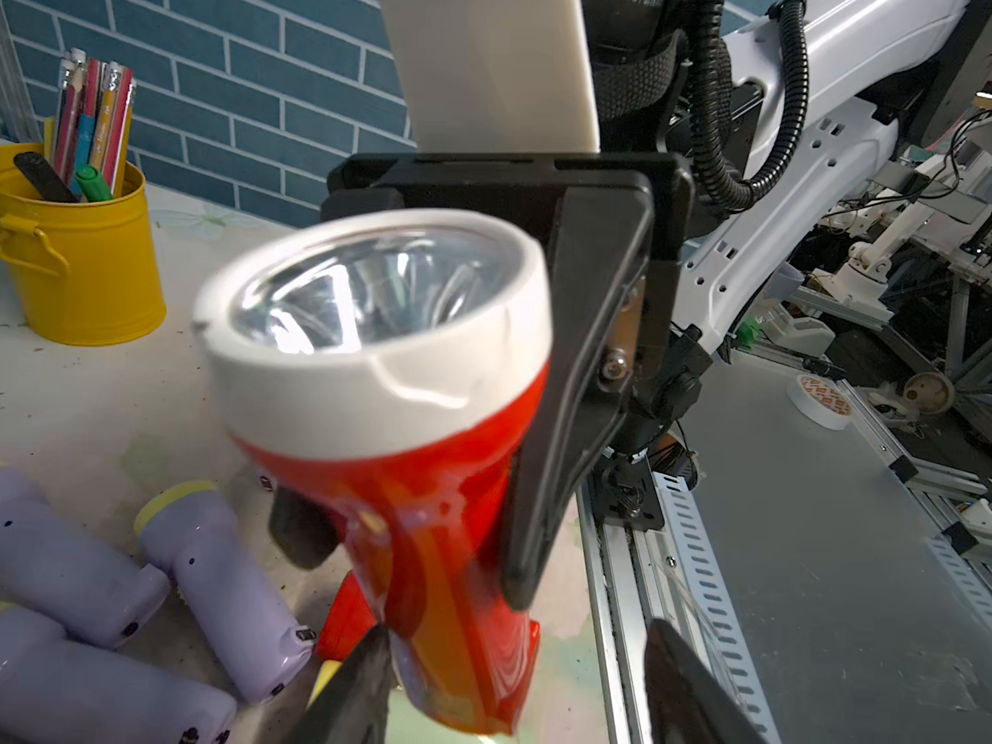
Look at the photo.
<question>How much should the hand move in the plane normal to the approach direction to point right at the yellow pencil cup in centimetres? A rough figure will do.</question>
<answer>Needs 31 cm left and 1 cm up to point at the yellow pencil cup.</answer>
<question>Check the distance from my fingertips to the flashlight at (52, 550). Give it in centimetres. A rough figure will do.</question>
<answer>27 cm in a straight line.</answer>
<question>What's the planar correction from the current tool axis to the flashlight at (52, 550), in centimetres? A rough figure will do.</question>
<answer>In the gripper frame, pointing the fingers straight at the flashlight at (52, 550) calls for a shift of 24 cm left and 9 cm down.</answer>
